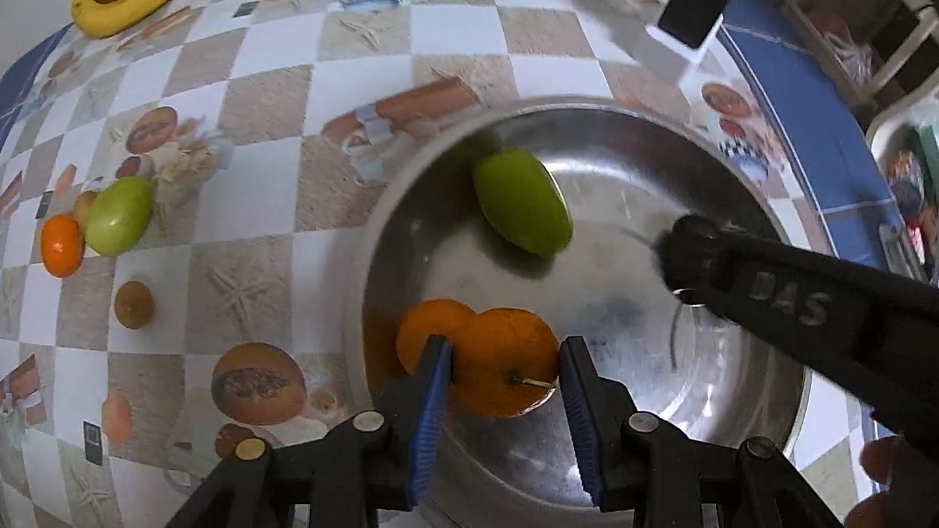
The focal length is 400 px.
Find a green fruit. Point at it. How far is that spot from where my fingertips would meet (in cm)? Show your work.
Where the fingertips would meet: at (499, 345), depth ~ 13.1 cm
Green fruit: at (520, 197), depth ~ 17.9 cm
Ahead = object depth - fingertip depth = 17.9 - 13.1 = 4.8 cm
Right of the fingertips ~ 0.9 cm
Down from the fingertips ~ -5.4 cm
Distance = sqrt(ahead**2 + right**2 + down**2) = sqrt(4.8**2 + 0.9**2 + (-5.4)**2) = 7.3 cm
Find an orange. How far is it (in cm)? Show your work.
Position in the image: (429, 318)
Opposite edges: (396, 353), (457, 302)
Span in pixels = sqrt((457 - 396)**2 + (353 - 302)**2) = 80 px
Real span ~ 3.2 cm
Depth = focal length * real span / span in pixels = 400 * 3.2 / 80 = 16.0 cm
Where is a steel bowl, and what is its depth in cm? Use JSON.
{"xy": [505, 495], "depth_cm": 14.9}
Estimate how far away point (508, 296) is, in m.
0.19
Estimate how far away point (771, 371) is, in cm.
17.8
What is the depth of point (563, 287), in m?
0.20
